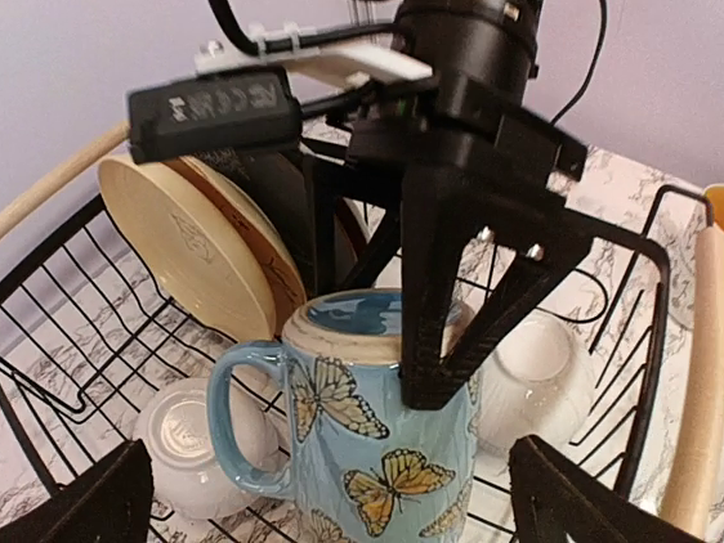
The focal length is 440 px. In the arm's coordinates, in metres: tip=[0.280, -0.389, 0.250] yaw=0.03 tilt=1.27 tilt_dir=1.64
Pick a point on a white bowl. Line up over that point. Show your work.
White bowl: pixel (173, 430)
Where the gripper would land: (359, 528)
Error right in the image ~ -0.130 m
Error up in the image ~ 0.080 m
Image right, in the arm's axes = (cos(yaw), sin(yaw)) = (cos(0.03), sin(0.03)) = (1.000, 0.030)
Image up, in the arm's axes = (-sin(yaw), cos(yaw)) = (-0.030, 1.000)
Move = error right * image right + error up * image up = -0.130 * (1.000, 0.030) + 0.080 * (-0.030, 1.000) = (-0.132, 0.076) m
New position = tip + move = (0.280, -0.389) + (-0.132, 0.076) = (0.148, -0.313) m
Length of the move = sqrt((-0.132)**2 + 0.076**2) = 0.152 m
Lined up before moving (within 0.02 m)? 0.152 >= 0.02, so no
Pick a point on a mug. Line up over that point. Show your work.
Mug: pixel (379, 471)
Where the gripper would land: (359, 528)
Error right in the image ~ 0.010 m
Error up in the image ~ 0.017 m
Image right, in the arm's axes = (cos(yaw), sin(yaw)) = (cos(0.03), sin(0.03)) = (1.000, 0.030)
Image up, in the arm's axes = (-sin(yaw), cos(yaw)) = (-0.030, 1.000)
Move = error right * image right + error up * image up = 0.010 * (1.000, 0.030) + 0.017 * (-0.030, 1.000) = (0.009, 0.017) m
New position = tip + move = (0.280, -0.389) + (0.009, 0.017) = (0.289, -0.372) m
Length of the move = sqrt(0.009**2 + 0.017**2) = 0.019 m
Lined up before moving (within 0.02 m)? 0.019 < 0.02, so yes
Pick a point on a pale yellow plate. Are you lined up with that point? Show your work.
Pale yellow plate: pixel (222, 192)
Where the gripper would land: (359, 528)
Error right in the image ~ -0.072 m
Error up in the image ~ 0.185 m
Image right, in the arm's axes = (cos(yaw), sin(yaw)) = (cos(0.03), sin(0.03)) = (1.000, 0.030)
Image up, in the arm's axes = (-sin(yaw), cos(yaw)) = (-0.030, 1.000)
Move = error right * image right + error up * image up = -0.072 * (1.000, 0.030) + 0.185 * (-0.030, 1.000) = (-0.078, 0.183) m
New position = tip + move = (0.280, -0.389) + (-0.078, 0.183) = (0.202, -0.206) m
Length of the move = sqrt((-0.078)**2 + 0.183**2) = 0.199 m
Lined up (within 0.02 m)? 0.199 >= 0.02, so no
